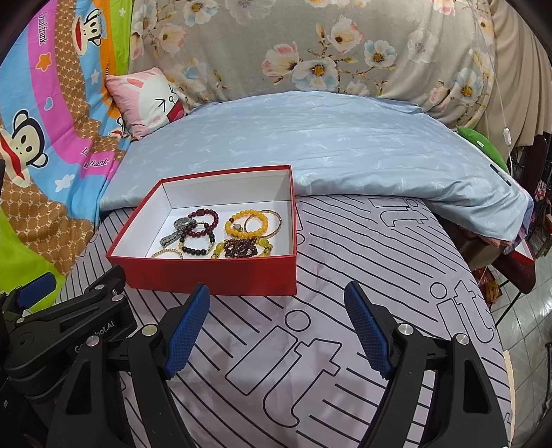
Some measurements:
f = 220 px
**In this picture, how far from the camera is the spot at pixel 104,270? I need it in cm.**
about 26.4cm

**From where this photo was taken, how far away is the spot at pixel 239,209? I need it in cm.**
about 35.2cm

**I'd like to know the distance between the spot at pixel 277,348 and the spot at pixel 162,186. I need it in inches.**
about 12.5in

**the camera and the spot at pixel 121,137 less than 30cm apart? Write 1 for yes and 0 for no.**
0

